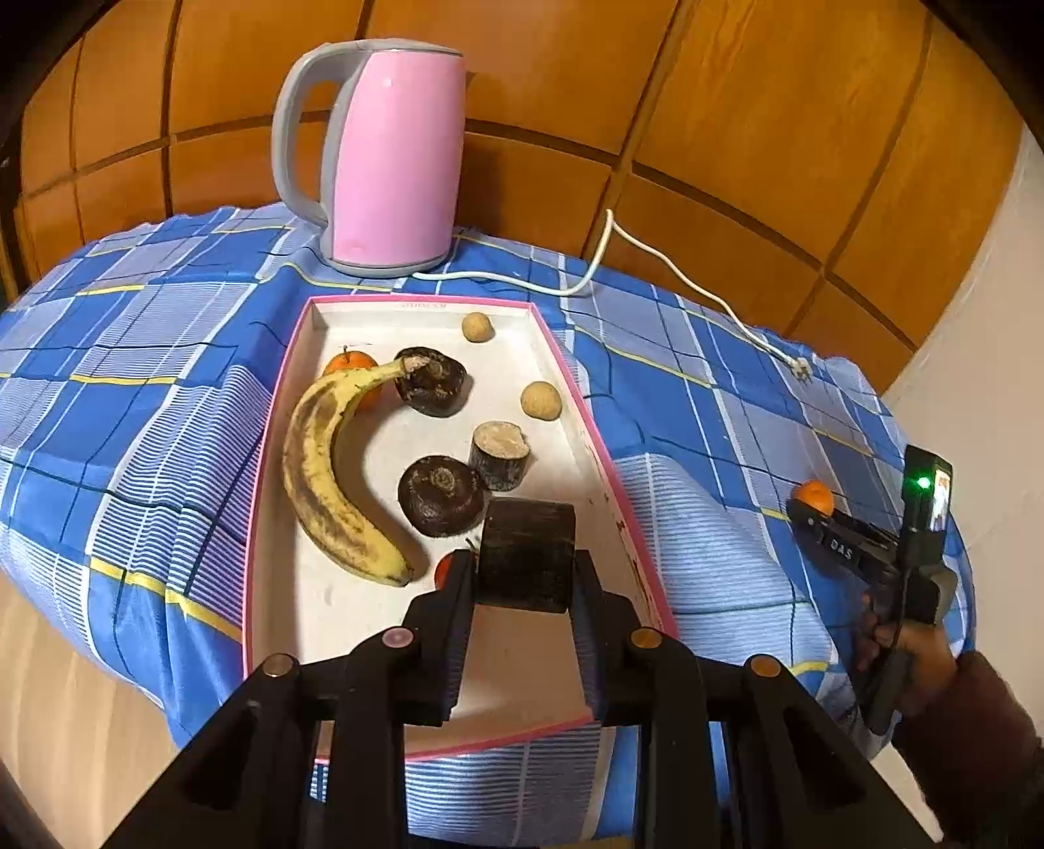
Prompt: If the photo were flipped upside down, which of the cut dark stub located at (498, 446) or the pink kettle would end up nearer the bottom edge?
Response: the pink kettle

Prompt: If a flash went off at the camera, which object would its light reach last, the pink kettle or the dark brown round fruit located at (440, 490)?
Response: the pink kettle

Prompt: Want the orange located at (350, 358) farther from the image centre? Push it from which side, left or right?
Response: right

